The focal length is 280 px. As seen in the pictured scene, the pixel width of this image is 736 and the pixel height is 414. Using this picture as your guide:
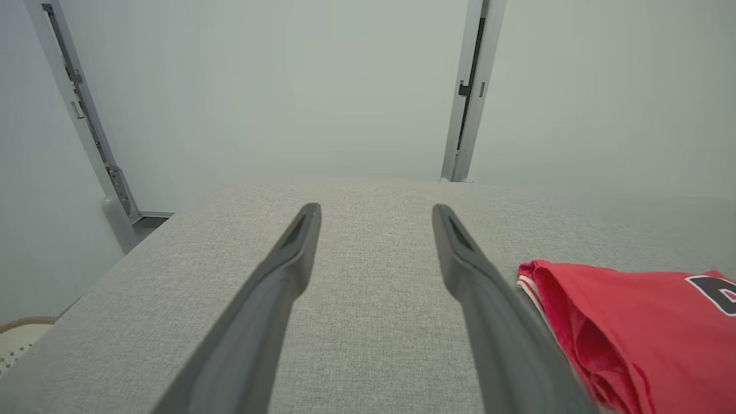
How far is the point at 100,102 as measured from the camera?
74.7 centimetres

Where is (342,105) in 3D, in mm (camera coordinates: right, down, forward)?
(-66, -238, 727)

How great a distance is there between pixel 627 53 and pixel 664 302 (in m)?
0.71

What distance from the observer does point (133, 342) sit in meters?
0.22

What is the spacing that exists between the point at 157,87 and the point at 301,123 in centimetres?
39.2

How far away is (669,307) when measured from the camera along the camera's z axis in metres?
0.20

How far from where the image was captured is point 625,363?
0.558 feet

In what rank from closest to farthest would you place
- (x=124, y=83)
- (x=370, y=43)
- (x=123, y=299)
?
(x=123, y=299), (x=370, y=43), (x=124, y=83)

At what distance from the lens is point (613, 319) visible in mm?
190

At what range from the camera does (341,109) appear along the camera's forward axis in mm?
731

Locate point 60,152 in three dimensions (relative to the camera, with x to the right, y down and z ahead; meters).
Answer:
(-0.625, -0.089, 0.534)

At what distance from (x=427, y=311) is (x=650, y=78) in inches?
33.71

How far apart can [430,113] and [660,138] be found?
24.95 inches

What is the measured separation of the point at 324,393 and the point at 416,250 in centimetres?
16.7

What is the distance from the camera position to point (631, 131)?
717mm

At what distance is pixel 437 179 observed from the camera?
0.81 meters

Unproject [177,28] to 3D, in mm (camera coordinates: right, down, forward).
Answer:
(-460, -406, 654)

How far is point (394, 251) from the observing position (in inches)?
12.19

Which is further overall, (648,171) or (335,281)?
(648,171)

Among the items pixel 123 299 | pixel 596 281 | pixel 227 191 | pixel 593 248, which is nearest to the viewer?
pixel 596 281

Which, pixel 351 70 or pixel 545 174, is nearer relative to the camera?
pixel 351 70

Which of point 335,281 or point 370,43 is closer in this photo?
point 335,281

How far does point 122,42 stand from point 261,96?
367 mm
